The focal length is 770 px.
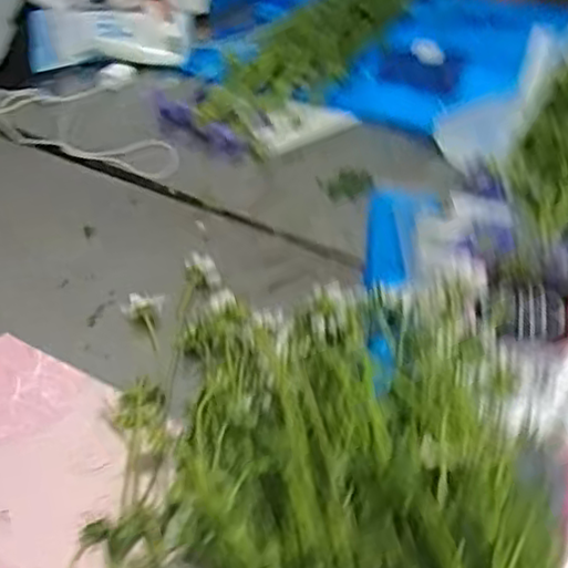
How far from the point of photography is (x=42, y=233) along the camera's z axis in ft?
3.550

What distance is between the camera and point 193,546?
658 millimetres

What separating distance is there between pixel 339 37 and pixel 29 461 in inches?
38.16

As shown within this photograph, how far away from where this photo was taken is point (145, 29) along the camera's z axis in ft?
4.996

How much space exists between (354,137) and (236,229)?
27.2 cm

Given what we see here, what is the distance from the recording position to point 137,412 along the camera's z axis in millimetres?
778

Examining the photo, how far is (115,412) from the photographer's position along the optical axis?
783 millimetres

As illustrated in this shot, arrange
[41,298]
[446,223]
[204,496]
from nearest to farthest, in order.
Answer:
1. [204,496]
2. [41,298]
3. [446,223]

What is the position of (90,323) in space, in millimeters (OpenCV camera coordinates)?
(-242, 50, 926)

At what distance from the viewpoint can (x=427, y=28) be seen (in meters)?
1.431

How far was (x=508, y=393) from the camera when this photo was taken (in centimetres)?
79.7

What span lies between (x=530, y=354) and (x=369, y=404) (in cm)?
24.7

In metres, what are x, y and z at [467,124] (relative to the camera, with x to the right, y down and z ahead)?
(0.268, -0.234, 1.210)

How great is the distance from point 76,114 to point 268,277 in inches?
23.79

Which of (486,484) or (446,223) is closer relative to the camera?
(486,484)

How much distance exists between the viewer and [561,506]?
709 millimetres

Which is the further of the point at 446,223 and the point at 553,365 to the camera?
the point at 446,223

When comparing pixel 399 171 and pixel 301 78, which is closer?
pixel 399 171

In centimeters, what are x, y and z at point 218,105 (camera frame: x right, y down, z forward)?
(-11.1, -28.4, 126.2)

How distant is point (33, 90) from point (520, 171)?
85.8 centimetres

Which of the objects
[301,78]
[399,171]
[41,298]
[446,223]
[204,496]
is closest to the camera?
[204,496]

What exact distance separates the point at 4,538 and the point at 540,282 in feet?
2.203

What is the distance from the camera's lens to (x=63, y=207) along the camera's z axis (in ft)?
3.706
